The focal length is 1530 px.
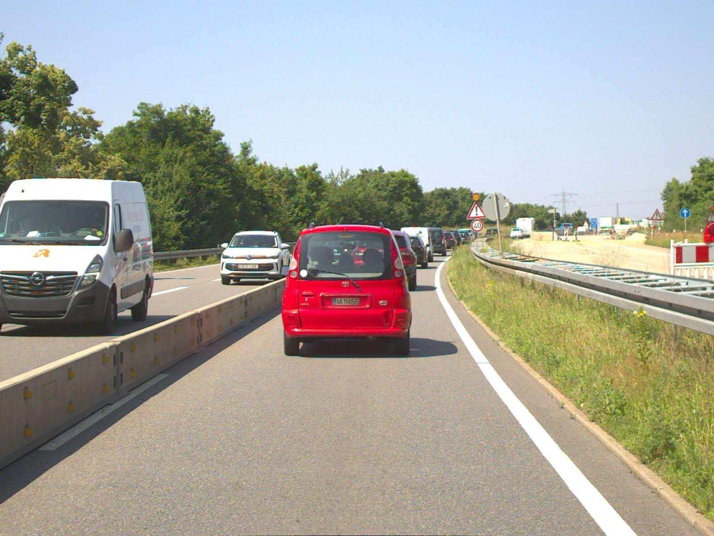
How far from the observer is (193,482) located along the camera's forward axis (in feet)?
31.0

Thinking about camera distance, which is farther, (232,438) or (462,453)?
(232,438)

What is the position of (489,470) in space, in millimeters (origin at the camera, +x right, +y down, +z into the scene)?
(875, 1320, 10074)

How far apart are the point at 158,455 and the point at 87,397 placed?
1683mm

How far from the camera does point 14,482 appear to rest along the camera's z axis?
9.46 meters

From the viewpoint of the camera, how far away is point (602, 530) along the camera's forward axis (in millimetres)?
8148

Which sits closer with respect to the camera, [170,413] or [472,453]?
[472,453]

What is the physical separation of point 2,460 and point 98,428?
256cm

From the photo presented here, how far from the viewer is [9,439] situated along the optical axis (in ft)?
31.7

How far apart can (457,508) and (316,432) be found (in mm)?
3386

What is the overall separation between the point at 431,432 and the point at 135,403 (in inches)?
126

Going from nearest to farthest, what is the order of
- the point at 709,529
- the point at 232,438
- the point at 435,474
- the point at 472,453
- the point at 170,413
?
the point at 709,529
the point at 435,474
the point at 472,453
the point at 232,438
the point at 170,413

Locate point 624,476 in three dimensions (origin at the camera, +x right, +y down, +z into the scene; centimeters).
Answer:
(170, 132, 975)

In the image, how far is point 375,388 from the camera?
15.3 meters

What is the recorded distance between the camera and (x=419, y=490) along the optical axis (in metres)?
9.26

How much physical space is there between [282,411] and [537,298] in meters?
14.1

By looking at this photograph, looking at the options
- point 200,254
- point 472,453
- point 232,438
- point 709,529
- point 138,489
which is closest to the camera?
point 709,529

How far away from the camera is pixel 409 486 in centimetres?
944

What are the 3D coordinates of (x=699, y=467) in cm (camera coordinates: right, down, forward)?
(197, 114, 882)

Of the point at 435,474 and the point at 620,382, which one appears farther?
the point at 620,382

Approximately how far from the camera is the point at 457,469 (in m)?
10.0

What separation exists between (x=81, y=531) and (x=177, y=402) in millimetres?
6031

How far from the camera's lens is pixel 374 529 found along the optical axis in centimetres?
802
